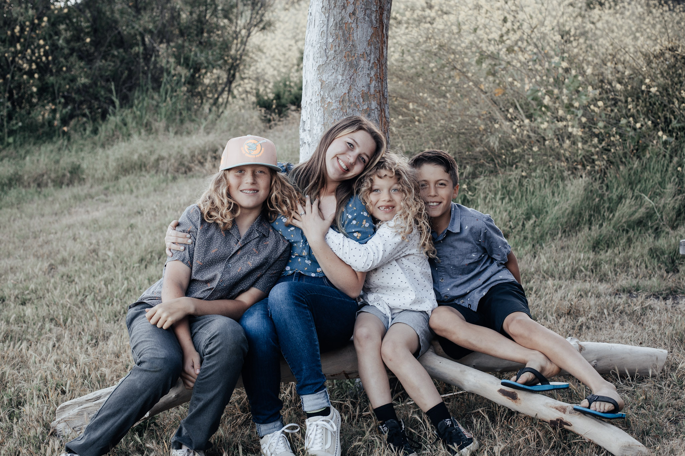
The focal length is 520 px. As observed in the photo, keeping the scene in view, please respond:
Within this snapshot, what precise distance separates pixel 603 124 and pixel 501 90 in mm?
984

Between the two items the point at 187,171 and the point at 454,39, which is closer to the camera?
the point at 454,39

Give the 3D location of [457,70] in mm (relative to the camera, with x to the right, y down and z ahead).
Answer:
(1176, -1608, 5309)

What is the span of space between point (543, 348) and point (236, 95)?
8.65 metres

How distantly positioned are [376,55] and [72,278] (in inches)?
115

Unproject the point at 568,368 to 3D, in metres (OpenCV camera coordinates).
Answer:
(0.94, 0.59, 2.17)

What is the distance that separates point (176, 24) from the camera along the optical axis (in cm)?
875

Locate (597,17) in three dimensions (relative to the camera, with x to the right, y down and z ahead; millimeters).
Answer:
(2791, -2309, 5699)

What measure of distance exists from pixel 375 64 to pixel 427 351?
5.20ft

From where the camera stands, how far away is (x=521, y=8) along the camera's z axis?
16.8ft

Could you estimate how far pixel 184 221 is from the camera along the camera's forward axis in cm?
246

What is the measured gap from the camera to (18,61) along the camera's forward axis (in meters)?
7.46

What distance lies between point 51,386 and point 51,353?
37 cm

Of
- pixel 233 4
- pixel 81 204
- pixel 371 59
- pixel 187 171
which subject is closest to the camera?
pixel 371 59

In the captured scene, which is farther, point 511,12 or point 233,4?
point 233,4

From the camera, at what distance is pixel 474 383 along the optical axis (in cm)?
219

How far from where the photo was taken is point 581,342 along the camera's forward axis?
2469mm

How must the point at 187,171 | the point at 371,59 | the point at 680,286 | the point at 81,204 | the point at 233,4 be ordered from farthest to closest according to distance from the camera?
the point at 233,4, the point at 187,171, the point at 81,204, the point at 680,286, the point at 371,59

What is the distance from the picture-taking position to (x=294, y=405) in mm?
2506

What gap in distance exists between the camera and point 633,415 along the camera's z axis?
2279 millimetres

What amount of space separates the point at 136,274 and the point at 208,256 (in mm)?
1956

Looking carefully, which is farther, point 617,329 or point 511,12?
point 511,12

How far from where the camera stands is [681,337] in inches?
115
